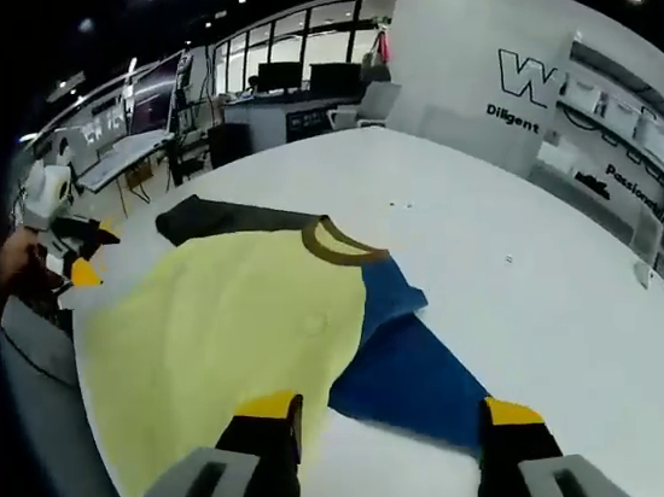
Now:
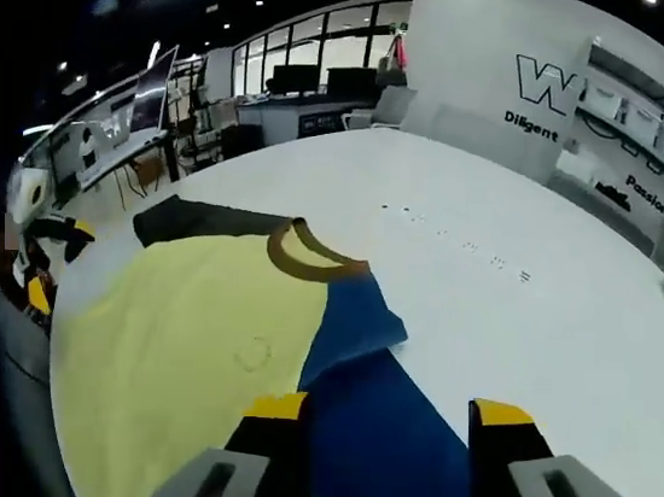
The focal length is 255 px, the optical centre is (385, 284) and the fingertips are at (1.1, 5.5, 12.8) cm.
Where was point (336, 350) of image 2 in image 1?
[378, 315]
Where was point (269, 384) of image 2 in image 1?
[330, 345]
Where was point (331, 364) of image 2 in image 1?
[376, 327]
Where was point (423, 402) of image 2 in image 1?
[445, 352]
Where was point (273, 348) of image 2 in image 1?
[328, 317]
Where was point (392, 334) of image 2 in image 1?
[416, 302]
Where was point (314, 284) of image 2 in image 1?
[349, 268]
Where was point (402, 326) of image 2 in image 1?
[423, 296]
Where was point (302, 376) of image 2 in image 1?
[362, 335]
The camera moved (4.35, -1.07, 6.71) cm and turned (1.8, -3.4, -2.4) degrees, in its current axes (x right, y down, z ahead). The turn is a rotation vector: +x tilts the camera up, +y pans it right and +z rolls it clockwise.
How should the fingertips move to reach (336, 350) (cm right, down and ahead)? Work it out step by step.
Match in image 1: (378, 315)
Lens distortion: small
With the camera's turn undone = (378, 315) rotated by (-1.8, 3.4, 2.4) degrees = (392, 323)
Parallax in x = 392 - 336 = 56 px
Pixels from centre = 392 - 385 = 7 px
Depth = (focal length × move right - pixels from centre × move ahead) / parallax = (255 × 4.35 - 7 × 6.71) / 56 = (1109.25 - 46.97) / 56 = 1062.28 / 56 = 19.0 cm
Right of the camera ≈ -3.8 cm
Down from the camera ≈ 5.1 cm
From the fingertips = (right, down, depth) - fingertips = (-3.8, 5.1, 19.0) - (1.1, 5.5, 12.8) = (-4.9, -0.4, 6.2) cm
Is that point where the fingertips would close? no
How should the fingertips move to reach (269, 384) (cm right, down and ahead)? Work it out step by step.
Match in image 1: (330, 345)
Lens distortion: too large to triangulate
Depth ≈ 15.8 cm
Right of the camera ≈ -8.2 cm
Down from the camera ≈ 7.1 cm
From the fingertips = (right, down, depth) - fingertips = (-8.2, 7.1, 15.8) - (1.1, 5.5, 12.8) = (-9.3, 1.6, 3.0) cm
Is that point where the fingertips would close? no
